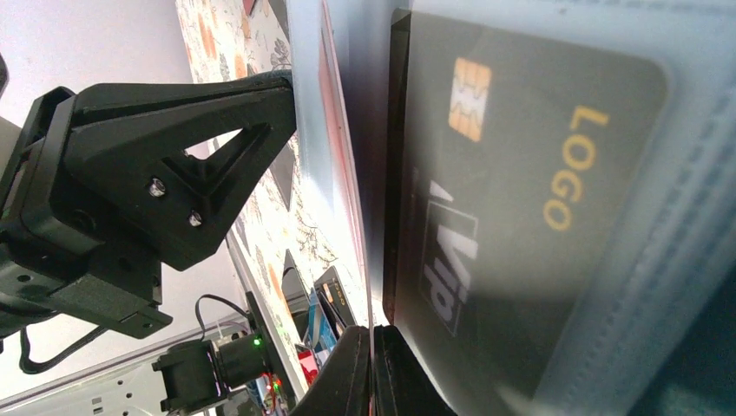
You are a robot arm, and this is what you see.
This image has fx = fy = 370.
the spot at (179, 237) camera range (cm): 15.1
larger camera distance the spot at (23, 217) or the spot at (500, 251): spot at (23, 217)
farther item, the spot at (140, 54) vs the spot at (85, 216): spot at (140, 54)
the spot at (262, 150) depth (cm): 15.5
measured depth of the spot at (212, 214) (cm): 15.9
